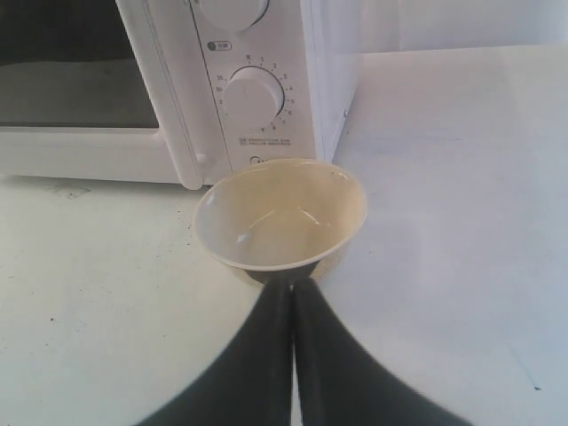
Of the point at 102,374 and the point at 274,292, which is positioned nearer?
the point at 274,292

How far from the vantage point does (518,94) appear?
1.796 feet

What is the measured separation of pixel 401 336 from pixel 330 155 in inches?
7.86

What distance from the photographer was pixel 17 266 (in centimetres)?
38.8

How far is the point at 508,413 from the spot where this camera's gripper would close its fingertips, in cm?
18.8

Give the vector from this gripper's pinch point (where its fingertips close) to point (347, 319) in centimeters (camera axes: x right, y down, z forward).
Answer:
(4.2, 5.0, 17.9)

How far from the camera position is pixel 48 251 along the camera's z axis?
40.1cm

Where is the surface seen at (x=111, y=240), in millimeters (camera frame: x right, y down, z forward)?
(-157, 40, 403)

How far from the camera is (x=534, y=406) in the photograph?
23.9 centimetres

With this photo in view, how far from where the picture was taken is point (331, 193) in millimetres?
347

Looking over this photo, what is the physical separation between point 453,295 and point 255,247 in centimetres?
15.5

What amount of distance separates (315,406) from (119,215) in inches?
16.07

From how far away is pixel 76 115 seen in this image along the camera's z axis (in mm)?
430

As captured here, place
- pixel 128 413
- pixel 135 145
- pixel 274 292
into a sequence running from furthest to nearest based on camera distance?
pixel 135 145, pixel 128 413, pixel 274 292

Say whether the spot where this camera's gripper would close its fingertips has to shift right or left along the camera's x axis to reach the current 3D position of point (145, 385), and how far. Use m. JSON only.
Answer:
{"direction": "left", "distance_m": 0.088}

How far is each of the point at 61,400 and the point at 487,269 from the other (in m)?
0.300

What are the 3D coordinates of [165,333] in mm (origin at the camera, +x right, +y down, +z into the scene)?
(-83, 96, 309)

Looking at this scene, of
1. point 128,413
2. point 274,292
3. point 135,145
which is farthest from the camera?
point 135,145

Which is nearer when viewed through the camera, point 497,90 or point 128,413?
point 128,413

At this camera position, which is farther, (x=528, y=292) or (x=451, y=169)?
(x=451, y=169)

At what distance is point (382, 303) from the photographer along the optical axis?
30.8 cm

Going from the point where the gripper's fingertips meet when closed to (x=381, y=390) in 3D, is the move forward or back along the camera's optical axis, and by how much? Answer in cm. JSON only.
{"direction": "back", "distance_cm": 5.3}

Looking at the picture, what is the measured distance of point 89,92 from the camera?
0.406m

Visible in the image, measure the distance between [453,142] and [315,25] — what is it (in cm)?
22.8

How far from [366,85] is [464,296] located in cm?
39.8

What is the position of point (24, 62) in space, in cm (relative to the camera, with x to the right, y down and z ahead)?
(-23.6, -12.3, 40.3)

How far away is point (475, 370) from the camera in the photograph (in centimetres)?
26.0
